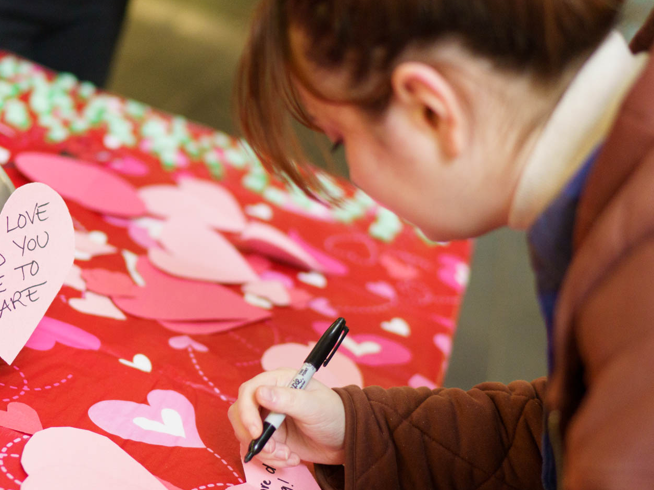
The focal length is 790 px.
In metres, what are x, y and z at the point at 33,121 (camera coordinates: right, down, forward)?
(-0.52, -0.22, 1.38)

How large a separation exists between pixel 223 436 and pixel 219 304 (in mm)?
283

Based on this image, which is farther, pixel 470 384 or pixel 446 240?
pixel 470 384

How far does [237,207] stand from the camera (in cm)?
137

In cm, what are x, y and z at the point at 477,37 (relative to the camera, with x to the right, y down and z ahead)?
(11, -16, 61)

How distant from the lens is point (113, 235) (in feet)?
3.66

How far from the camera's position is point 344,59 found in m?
0.64

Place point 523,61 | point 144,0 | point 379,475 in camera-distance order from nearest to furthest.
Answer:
1. point 523,61
2. point 379,475
3. point 144,0

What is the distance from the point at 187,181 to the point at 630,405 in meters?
1.04

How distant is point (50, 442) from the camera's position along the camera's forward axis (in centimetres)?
67

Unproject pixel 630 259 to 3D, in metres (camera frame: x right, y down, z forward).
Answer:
(0.19, 0.01, 0.51)

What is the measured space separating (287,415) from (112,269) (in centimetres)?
40

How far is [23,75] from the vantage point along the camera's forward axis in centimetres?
158

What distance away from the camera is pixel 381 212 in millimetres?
1587

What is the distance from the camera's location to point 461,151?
0.66 m

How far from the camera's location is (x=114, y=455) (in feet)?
2.24

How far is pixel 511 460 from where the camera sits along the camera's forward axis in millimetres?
798

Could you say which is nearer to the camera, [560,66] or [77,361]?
[560,66]

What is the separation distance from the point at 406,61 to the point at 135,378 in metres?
0.44

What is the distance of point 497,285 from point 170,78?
2.79 metres

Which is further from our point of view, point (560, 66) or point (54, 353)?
point (54, 353)

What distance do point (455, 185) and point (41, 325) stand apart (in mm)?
472

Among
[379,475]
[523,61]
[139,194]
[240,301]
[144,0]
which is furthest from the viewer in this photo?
[144,0]
